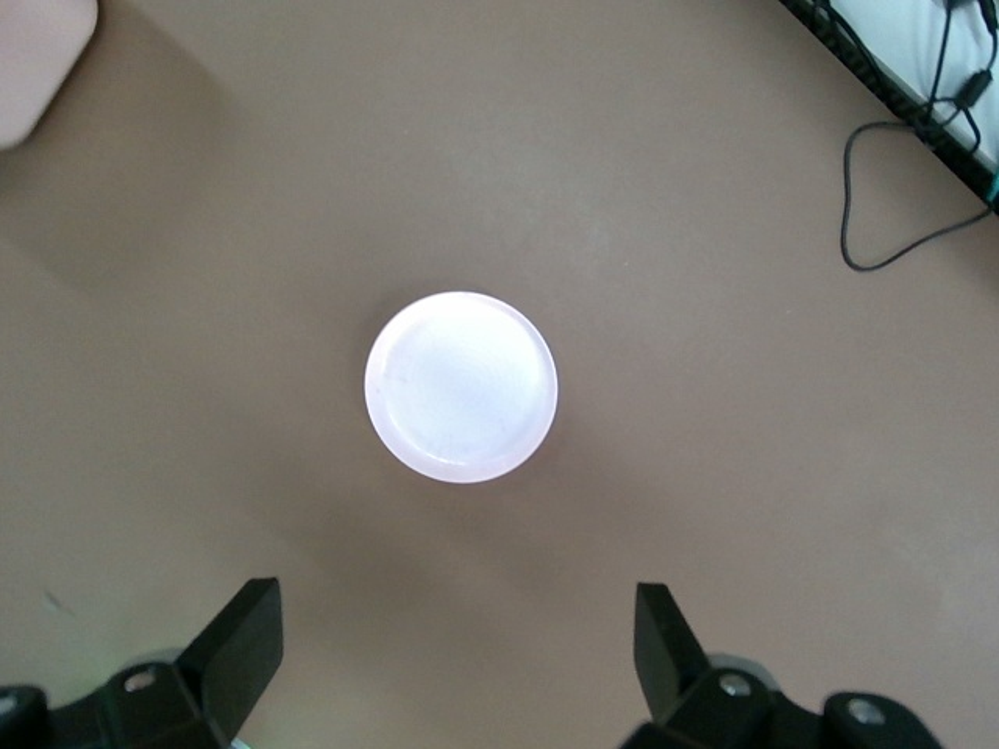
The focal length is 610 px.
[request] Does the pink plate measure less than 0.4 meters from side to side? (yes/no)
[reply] Yes.
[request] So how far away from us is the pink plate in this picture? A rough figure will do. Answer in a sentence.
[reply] It's about 0.59 meters away.
